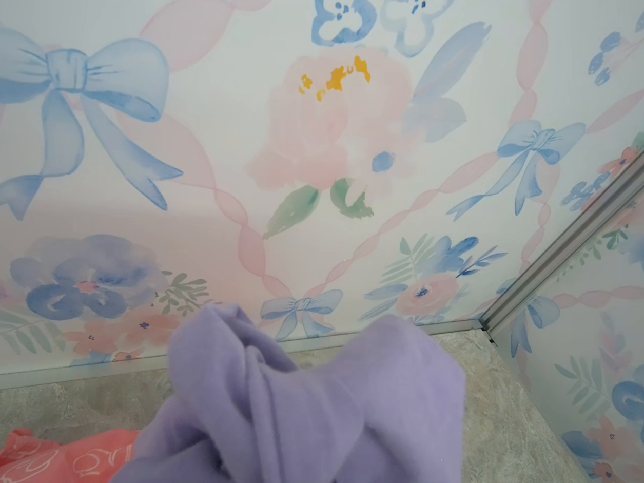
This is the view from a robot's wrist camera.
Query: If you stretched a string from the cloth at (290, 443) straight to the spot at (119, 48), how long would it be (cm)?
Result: 29.8 centimetres.
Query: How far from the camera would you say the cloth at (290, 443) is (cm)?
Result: 7.6 centimetres.
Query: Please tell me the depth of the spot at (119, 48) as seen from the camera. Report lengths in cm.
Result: 25.8 centimetres.
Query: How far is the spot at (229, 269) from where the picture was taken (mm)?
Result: 455 millimetres.
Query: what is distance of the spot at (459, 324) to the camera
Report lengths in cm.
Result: 79.4 centimetres.
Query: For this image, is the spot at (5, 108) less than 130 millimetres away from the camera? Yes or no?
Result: No.
